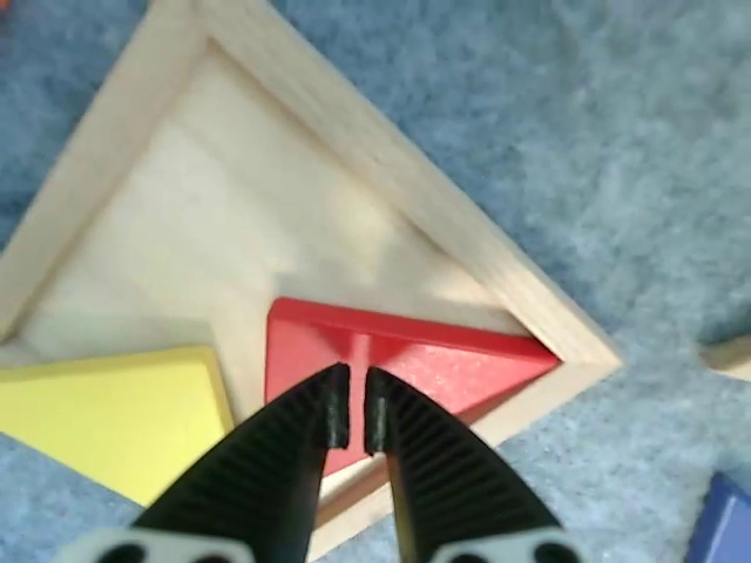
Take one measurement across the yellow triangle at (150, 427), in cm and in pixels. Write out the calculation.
Actual size ≈ 6.0 cm
Edge pixels: (25, 442), (230, 418)
Size in pixels = √((230 − 25)² + (442 − 418)²) = 206 px
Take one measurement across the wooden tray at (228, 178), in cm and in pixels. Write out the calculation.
Actual size ≈ 10.6 cm
Edge pixels: (56, 165), (545, 276)
Size in pixels = √((545 − 56)² + (276 − 165)²) = 501 px
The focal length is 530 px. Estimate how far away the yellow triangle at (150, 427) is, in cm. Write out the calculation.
Distance from the camera = focal length × actual size ÷ size in pixels = 530 × 6.0 ÷ 206 = 15.4 cm
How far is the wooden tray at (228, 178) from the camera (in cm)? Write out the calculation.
Distance from the camera = focal length × actual size ÷ size in pixels = 530 × 10.6 ÷ 501 = 11.2 cm
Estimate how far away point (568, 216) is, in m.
0.12
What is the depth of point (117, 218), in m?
0.12
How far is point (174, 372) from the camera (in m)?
0.13
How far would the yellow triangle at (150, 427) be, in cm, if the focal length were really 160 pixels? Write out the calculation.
Distance from the camera = focal length × actual size ÷ size in pixels = 160 × 6.0 ÷ 206 = 4.7 cm
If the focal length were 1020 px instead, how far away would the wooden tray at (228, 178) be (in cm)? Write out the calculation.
Distance from the camera = focal length × actual size ÷ size in pixels = 1020 × 10.6 ÷ 501 = 21.6 cm
